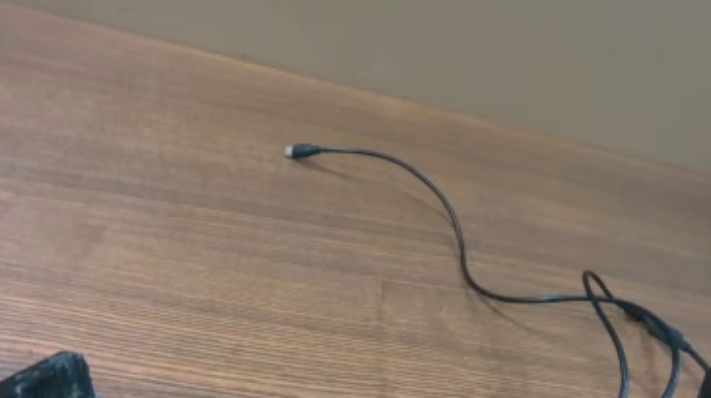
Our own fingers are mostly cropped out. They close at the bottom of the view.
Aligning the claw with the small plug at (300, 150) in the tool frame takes 0.079 meters left and 0.127 meters down.
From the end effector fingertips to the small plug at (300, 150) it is 0.397 meters.
